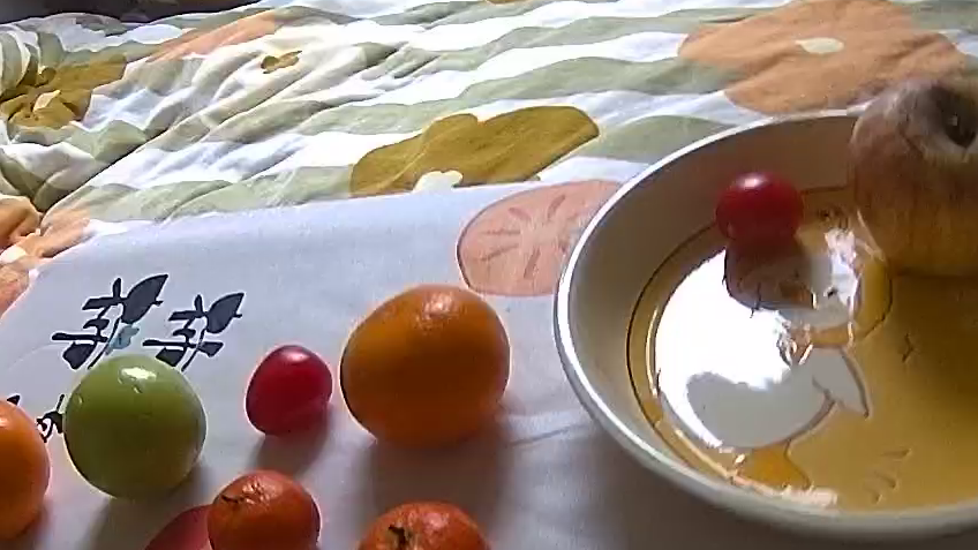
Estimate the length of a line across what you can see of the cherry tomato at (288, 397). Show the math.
Actual size ≈ 3.3 cm
Opposite edges: (288, 345), (288, 434)
Size in pixels = 434 - 345 = 89 px
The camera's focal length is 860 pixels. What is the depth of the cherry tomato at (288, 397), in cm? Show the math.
Depth = focal length * actual size / size in pixels = 860 * 3.3 / 89 = 31.9 cm
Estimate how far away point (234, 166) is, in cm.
96.1
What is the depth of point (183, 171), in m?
0.988
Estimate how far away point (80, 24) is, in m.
1.394
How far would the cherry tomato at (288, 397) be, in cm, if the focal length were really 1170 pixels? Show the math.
Depth = focal length * actual size / size in pixels = 1170 * 3.3 / 89 = 43.4 cm
